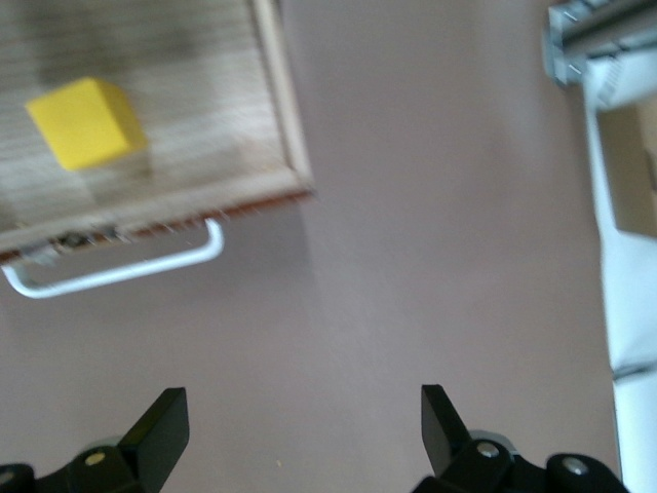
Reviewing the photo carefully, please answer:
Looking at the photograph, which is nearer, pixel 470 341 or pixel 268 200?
pixel 268 200

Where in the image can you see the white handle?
(113, 272)

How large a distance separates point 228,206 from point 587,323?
1.693ft

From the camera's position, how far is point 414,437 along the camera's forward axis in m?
0.55

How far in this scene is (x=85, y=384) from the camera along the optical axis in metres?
0.48

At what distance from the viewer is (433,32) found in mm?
449

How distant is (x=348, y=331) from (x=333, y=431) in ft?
0.47

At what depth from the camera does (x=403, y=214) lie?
0.48 metres

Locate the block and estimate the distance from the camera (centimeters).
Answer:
(84, 124), 27.3 centimeters

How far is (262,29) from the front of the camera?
0.997 feet

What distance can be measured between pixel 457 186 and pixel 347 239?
0.15m

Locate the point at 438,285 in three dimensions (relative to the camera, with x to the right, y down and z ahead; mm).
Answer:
(138, 47, 507)

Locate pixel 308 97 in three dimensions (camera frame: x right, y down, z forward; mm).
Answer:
(-25, -170, 447)

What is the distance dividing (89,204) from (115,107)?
91mm

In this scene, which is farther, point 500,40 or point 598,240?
point 598,240

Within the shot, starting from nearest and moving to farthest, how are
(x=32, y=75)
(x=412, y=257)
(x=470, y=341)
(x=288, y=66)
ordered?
(x=32, y=75), (x=288, y=66), (x=412, y=257), (x=470, y=341)

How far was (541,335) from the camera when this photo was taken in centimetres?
53.9

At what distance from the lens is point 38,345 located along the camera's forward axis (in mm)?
461

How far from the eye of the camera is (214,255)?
18.30 inches
